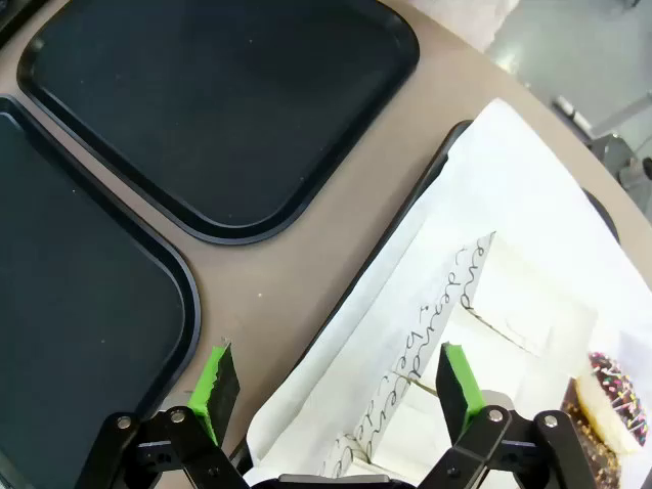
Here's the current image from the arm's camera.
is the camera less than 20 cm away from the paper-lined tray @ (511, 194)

no

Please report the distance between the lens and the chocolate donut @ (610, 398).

~19.3 cm

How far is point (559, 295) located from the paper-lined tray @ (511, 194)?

~8.7 cm

